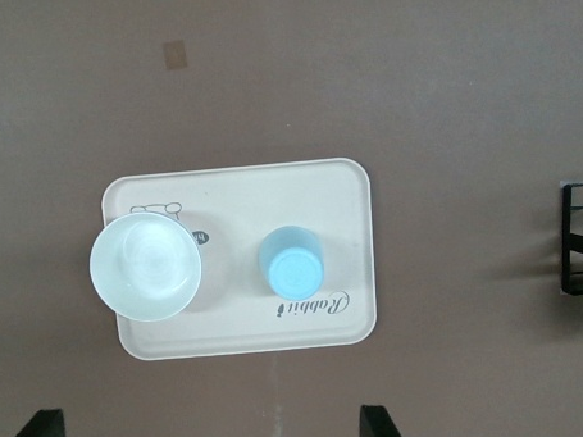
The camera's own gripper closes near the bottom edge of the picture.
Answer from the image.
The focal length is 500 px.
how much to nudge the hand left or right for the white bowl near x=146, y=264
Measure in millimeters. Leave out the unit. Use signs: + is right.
-103
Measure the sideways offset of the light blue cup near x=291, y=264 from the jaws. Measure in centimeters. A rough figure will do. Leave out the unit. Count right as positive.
5
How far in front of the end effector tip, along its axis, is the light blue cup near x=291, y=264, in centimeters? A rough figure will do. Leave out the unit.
33
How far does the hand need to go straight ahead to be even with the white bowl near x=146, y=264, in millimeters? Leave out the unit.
401
